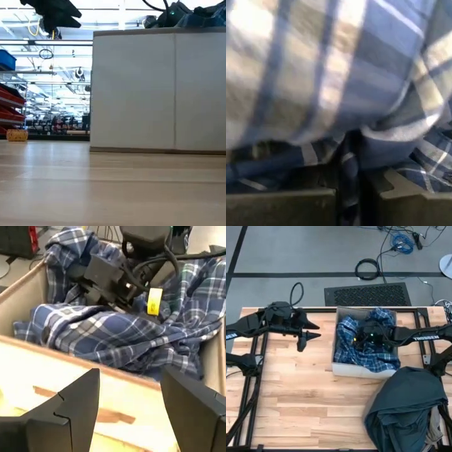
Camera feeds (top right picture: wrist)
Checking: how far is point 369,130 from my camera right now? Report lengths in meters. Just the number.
0.079
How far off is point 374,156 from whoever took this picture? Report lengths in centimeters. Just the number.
8.0
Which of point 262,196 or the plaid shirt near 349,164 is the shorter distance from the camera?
point 262,196
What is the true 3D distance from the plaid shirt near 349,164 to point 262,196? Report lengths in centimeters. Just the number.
4.7
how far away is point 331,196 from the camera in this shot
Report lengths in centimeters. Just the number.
3.5
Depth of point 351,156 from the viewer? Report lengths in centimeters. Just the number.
7.9
